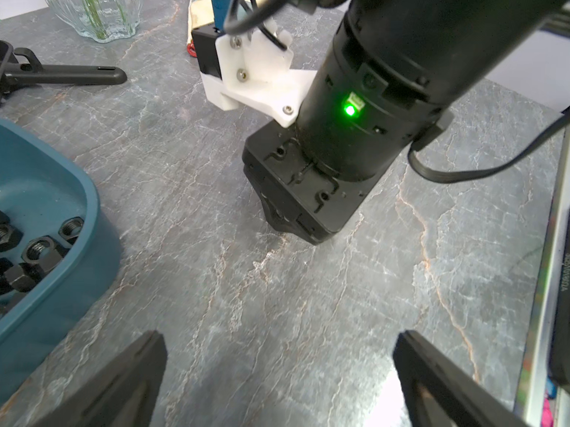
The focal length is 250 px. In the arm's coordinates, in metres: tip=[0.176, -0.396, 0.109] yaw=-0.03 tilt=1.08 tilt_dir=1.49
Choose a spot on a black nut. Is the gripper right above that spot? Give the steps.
Black nut: at (43, 254)
Going straight down, the gripper lands at: (263, 362)
Error right in the image ≈ -0.171 m
Error up in the image ≈ 0.066 m
Image right, in the arm's axes = (cos(yaw), sin(yaw)) = (cos(-0.03), sin(-0.03)) = (1.000, -0.030)
Image up, in the arm's axes = (-sin(yaw), cos(yaw)) = (0.030, 1.000)
Move = error right * image right + error up * image up = -0.171 * (1.000, -0.030) + 0.066 * (0.030, 1.000) = (-0.169, 0.071) m
Goal = tip + move = (0.176, -0.396) + (-0.169, 0.071) = (0.007, -0.325) m
Length of the move = sqrt((-0.169)^2 + 0.071^2) = 0.183 m
Lined up (within 0.02 m)? 0.183 >= 0.02, so no
